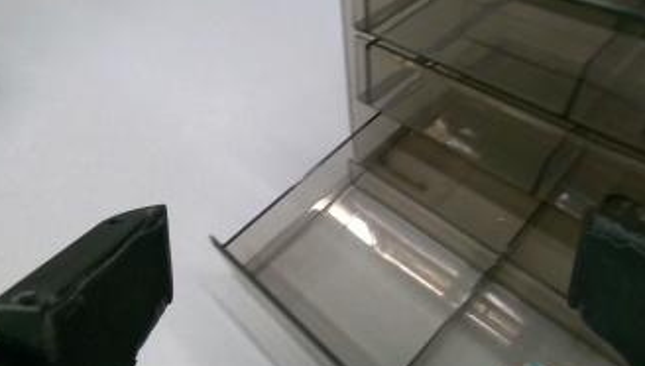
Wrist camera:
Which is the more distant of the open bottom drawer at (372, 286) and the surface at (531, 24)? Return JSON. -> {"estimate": "open bottom drawer at (372, 286)"}
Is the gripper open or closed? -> The gripper is open.
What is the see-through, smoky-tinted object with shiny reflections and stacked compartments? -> It is a plastic drawer unit.
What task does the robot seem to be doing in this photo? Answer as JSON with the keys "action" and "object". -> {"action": "opening or closing", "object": "drawer"}
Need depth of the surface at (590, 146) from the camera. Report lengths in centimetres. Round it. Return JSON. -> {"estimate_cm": 12}
